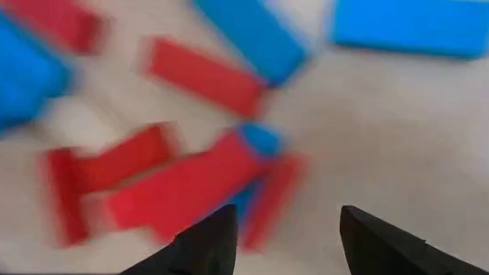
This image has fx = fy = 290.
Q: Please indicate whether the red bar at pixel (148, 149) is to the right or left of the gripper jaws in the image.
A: left
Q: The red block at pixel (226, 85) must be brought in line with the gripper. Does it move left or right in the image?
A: right
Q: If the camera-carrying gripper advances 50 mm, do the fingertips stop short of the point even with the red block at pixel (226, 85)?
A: Yes
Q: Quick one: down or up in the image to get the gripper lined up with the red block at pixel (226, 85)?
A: up
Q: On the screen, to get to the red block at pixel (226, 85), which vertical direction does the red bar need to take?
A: up
